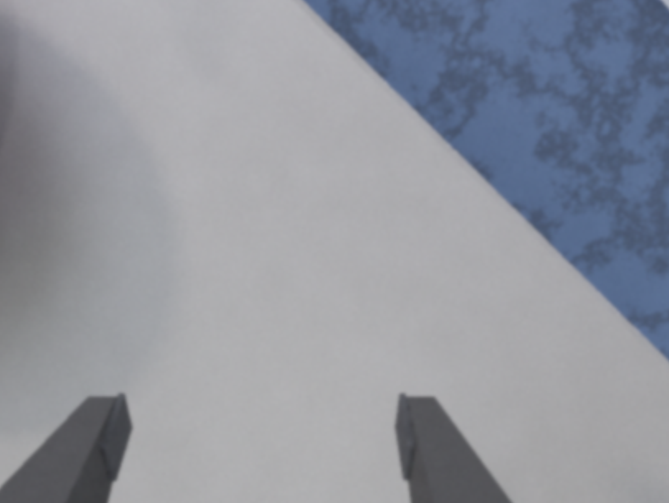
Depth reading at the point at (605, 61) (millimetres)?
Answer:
933 mm
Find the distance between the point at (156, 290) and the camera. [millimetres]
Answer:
239 mm
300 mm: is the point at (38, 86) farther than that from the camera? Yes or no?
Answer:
no
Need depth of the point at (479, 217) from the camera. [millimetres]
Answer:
221 mm
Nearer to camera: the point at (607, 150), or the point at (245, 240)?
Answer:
the point at (245, 240)
